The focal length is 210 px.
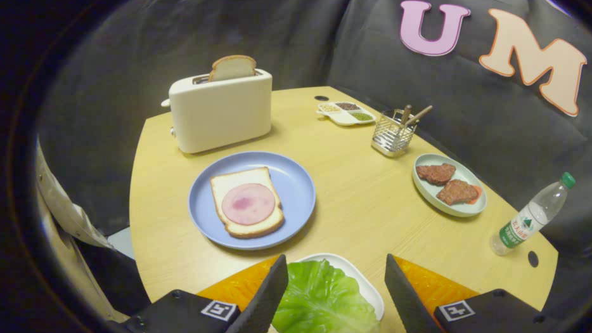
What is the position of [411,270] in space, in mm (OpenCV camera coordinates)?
(68, 75, 99)

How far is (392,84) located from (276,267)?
2.791 feet

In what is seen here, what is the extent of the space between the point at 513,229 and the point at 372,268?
273 millimetres

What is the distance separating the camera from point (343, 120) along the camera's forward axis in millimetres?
581

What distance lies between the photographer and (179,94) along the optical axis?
0.32 meters

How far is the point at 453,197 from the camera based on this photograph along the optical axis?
0.34 metres

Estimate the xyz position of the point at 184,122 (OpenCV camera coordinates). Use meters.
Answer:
(-0.223, -0.098, 0.359)

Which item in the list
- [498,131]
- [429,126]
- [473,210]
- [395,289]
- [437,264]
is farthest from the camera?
[429,126]

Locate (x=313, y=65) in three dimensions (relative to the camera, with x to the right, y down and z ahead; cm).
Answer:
(5.8, -59.1, 94.2)

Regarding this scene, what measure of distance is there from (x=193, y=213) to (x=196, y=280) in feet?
0.37

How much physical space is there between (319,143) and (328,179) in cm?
13.8

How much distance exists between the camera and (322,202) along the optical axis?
1.163ft

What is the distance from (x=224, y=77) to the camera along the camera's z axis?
354 mm

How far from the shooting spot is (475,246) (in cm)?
25.2

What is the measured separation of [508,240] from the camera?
0.20 meters

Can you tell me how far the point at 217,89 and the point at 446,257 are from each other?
532mm

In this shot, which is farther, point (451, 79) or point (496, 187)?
point (451, 79)

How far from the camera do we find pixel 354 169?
1.415ft

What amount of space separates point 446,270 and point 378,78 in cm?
83.8

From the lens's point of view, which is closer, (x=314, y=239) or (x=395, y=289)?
(x=395, y=289)

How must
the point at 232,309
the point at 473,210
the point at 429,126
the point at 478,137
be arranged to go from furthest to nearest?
the point at 429,126 > the point at 478,137 > the point at 473,210 > the point at 232,309

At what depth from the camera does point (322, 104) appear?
26.00 inches
